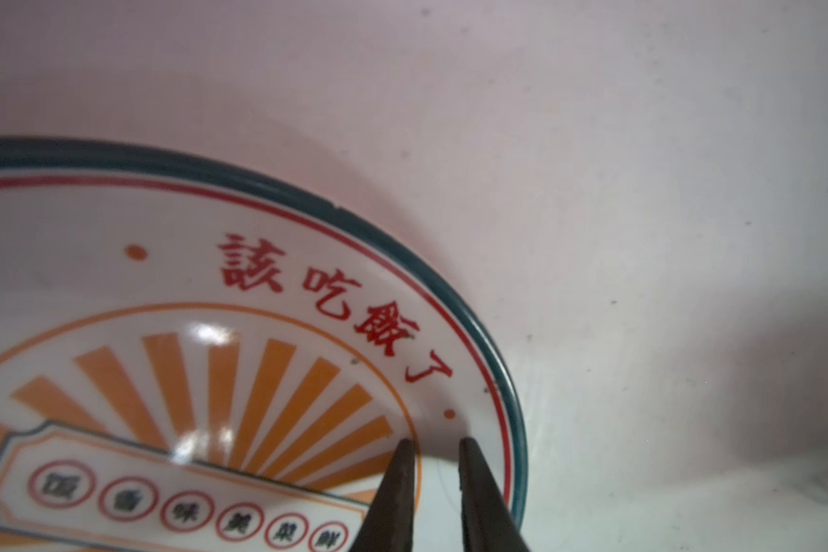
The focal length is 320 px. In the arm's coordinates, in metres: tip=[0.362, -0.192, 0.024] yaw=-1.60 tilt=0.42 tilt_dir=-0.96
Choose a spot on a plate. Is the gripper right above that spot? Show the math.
Plate: at (224, 392)
Spot straight below the gripper: (431, 444)
Error right in the image ≈ -0.053 m
Error up in the image ≈ 0.026 m
Image right, in the arm's axes = (cos(yaw), sin(yaw)) = (cos(-1.60), sin(-1.60)) = (-0.029, -1.000)
Image up, in the arm's axes = (-sin(yaw), cos(yaw)) = (1.000, -0.029)
Move = error right × image right + error up × image up = -0.053 × (-0.029, -1.000) + 0.026 × (1.000, -0.029) = (0.028, 0.052) m
Target = tip + move = (0.362, -0.192) + (0.028, 0.052) = (0.390, -0.140) m
Length of the move = √(0.028² + 0.052²) = 0.059 m
Lined up (within 0.02 m)? 0.059 ≥ 0.02, so no
